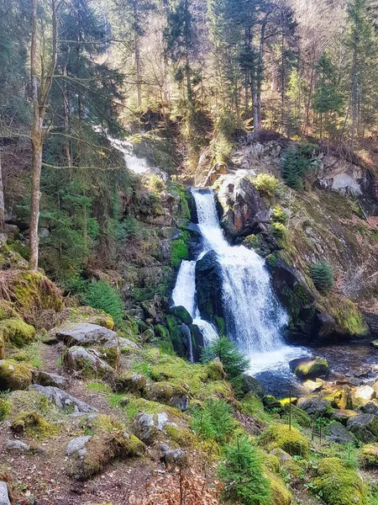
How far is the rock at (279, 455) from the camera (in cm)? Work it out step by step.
Endpoints: (269, 452), (292, 458)
Actual size ≈ 37.4 cm
Apparent size = √((292 − 269)² + (458 − 452)²) = 24 px
Focal length ≈ 340 px
Distance = focal length × actual size / apparent size = 340 × 37.4 / 24 = 529.8 cm
